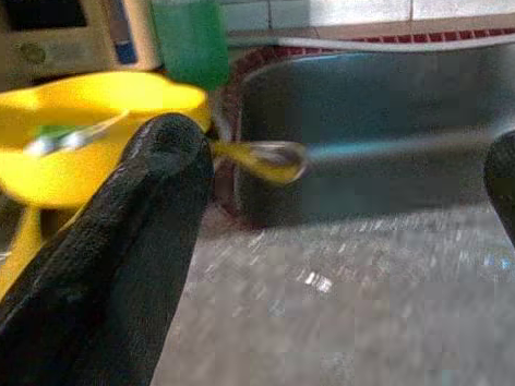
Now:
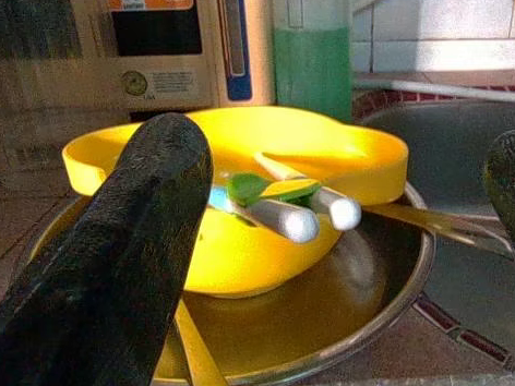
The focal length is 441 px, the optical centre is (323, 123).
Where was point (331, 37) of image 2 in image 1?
[195, 8]
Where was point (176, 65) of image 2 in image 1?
[67, 37]
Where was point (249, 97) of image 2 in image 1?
[136, 61]
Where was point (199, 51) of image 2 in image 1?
[85, 24]
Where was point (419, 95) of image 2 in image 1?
[304, 49]
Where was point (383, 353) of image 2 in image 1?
hidden
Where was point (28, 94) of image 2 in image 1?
out of view
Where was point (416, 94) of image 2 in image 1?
[301, 48]
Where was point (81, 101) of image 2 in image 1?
out of view
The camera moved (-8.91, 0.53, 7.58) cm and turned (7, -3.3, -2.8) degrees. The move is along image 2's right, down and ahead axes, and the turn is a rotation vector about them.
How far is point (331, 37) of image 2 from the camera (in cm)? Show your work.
Same point in image 1: (195, 8)
Lens distortion: small
Without the rotation = (195, 8) rotated by (-7, 3.3, 2.8) degrees = (229, 60)
Shift in x = 229 - 331 = -102 px
Pixels from centre = 229 - 323 = -94 px
Depth = (focal length · move right - pixels from centre · move ahead) / shift = (441 · (-8.91) - (-94) · 7.58) / (-102) = (-3929.31 - (-712.52)) / (-102) = -3216.79 / (-102) = 31.5 cm
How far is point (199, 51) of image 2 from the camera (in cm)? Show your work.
Same point in image 1: (85, 24)
Lens distortion: small
Without the rotation = (85, 24) rotated by (-7, 3.3, 2.8) degrees = (125, 71)
Shift in x = 125 - 199 = -74 px
Pixels from centre = 125 - 323 = -198 px
Depth = (focal length · move right - pixels from centre · move ahead) / shift = (441 · (-8.91) - (-198) · 7.58) / (-74) = (-3929.31 - (-1500.84)) / (-74) = -2428.47 / (-74) = 32.8 cm
